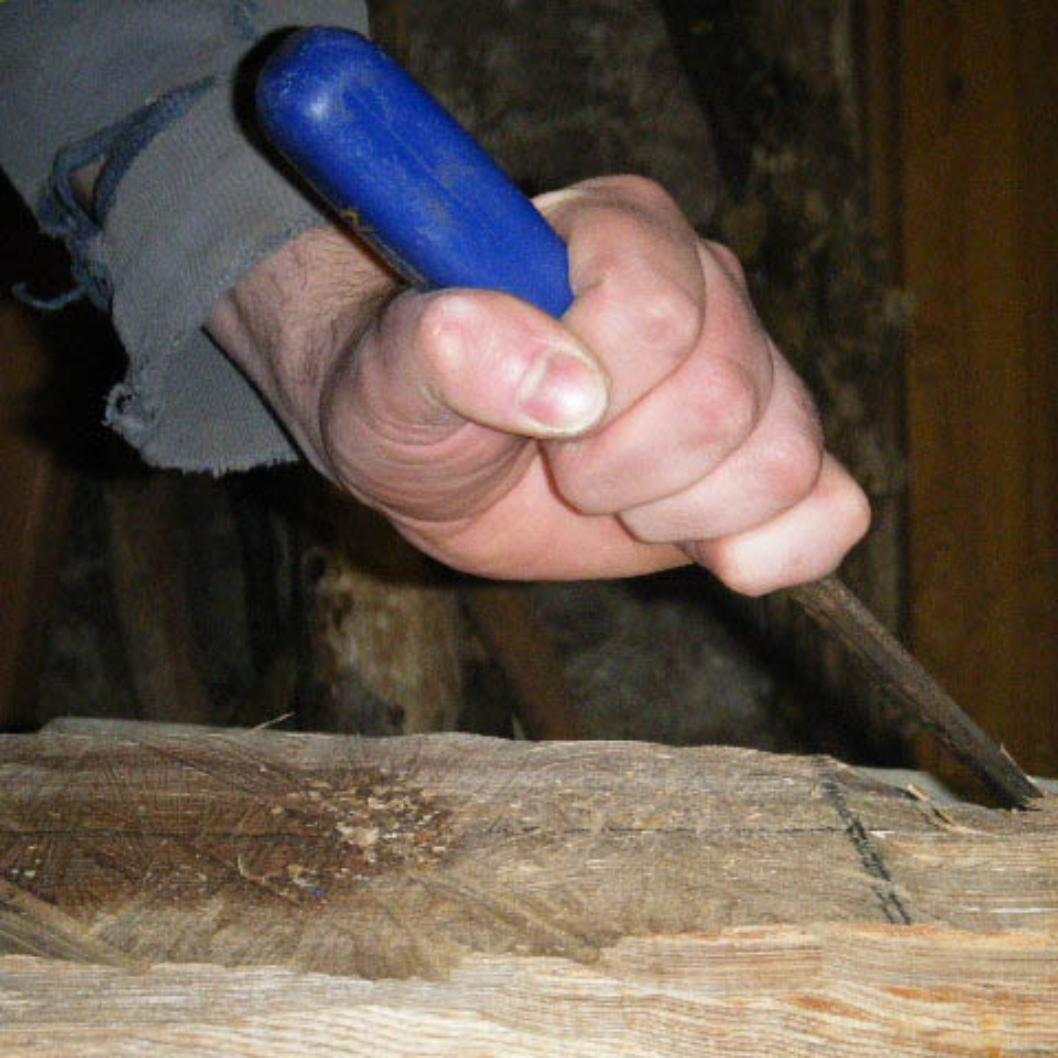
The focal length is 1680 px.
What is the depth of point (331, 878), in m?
0.347
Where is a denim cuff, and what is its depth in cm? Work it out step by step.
Position in the image: (184, 281)
Edge pixels: (184, 466), (223, 78)
Size in pixels = sqrt((223 - 184)**2 + (466 - 78)**2) = 390 px
Actual size ~ 9.7 cm
Depth = focal length * actual size / size in pixels = 1680 * 9.7 / 390 = 41.8 cm
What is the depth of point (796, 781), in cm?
38.4
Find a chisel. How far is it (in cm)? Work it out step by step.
Position in the image: (521, 258)
Edge pixels: (283, 47), (1030, 794)
Size in pixels = sqrt((1030 - 283)**2 + (794 - 47)**2) = 1056 px
Actual size ~ 18.5 cm
Depth = focal length * actual size / size in pixels = 1680 * 18.5 / 1056 = 29.4 cm
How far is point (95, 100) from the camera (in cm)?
44.5
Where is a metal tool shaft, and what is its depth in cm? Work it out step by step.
Position in the image: (913, 686)
Edge pixels: (801, 585), (1028, 801)
Size in pixels = sqrt((1028 - 801)**2 + (801 - 585)**2) = 313 px
Actual size ~ 7.5 cm
Depth = focal length * actual size / size in pixels = 1680 * 7.5 / 313 = 40.3 cm
